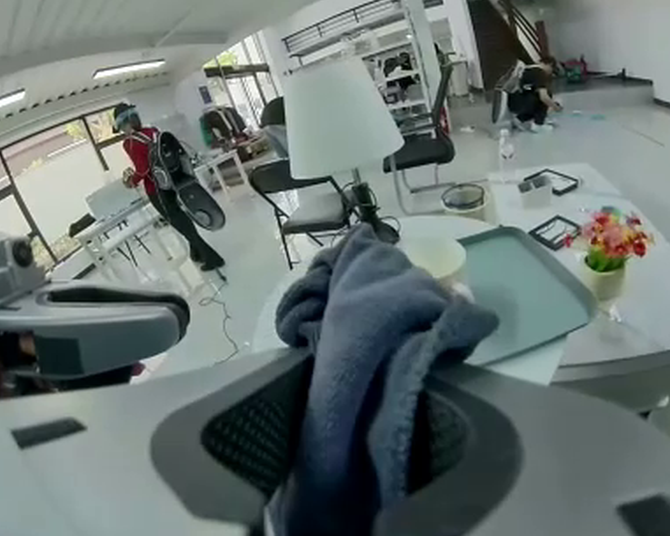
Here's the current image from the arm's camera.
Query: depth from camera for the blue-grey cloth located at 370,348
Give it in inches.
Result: Depth: 3.4 inches.
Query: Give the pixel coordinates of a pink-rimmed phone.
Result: No pink-rimmed phone in view, so I can't say.
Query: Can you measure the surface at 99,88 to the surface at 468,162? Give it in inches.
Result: Somewhere around 214.4 inches.
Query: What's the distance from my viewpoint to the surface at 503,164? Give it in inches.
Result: About 37.2 inches from the camera.
